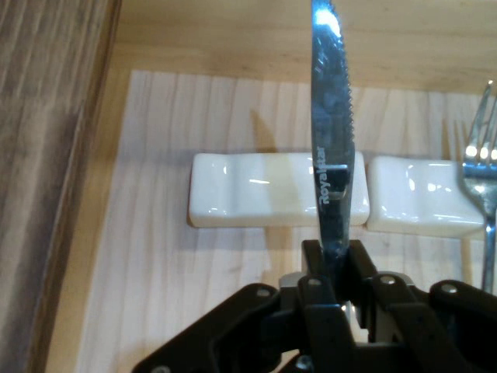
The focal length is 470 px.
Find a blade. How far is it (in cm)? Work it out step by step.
Pixel: (331, 123)
Edges: (311, 144), (353, 142)
Span in the image = √((353 - 311)² + (144 - 142)²) = 42 px
Actual span ≈ 1.4 cm
Distance = focal length · actual span / span in the image = 470 · 1.4 / 42 = 15.7 cm
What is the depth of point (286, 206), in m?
0.275
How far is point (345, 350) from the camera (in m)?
0.100
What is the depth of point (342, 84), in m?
0.154
